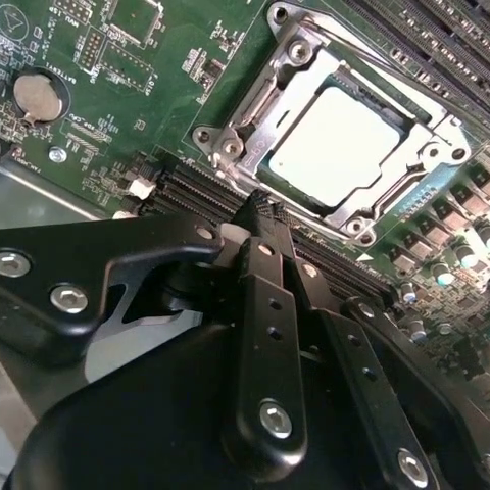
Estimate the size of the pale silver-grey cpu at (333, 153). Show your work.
Real span ≈ 4.3 cm
Edge pixels: (304, 193), (368, 108)
Span in the image = √((368 − 304)² + (193 − 108)²) = 106 px
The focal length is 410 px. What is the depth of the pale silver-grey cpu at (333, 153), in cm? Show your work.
Depth = focal length × real span ÷ span in the image = 410 × 4.3 ÷ 106 = 16.6 cm
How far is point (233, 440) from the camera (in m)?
0.060
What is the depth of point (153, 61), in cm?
15.9
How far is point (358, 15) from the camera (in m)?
0.142
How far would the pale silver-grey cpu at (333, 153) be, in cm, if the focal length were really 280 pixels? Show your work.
Depth = focal length × real span ÷ span in the image = 280 × 4.3 ÷ 106 = 11.4 cm
